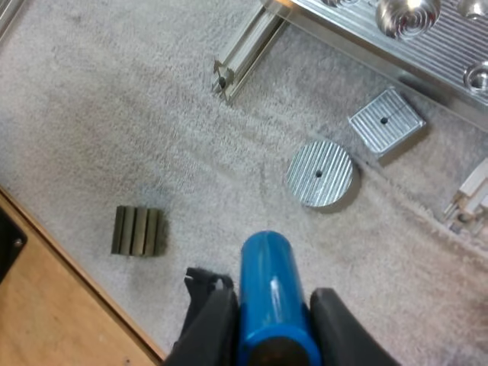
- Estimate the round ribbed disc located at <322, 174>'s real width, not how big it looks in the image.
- 2 inches
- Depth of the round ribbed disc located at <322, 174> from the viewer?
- 13 inches
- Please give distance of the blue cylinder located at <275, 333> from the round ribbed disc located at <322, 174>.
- 10 inches
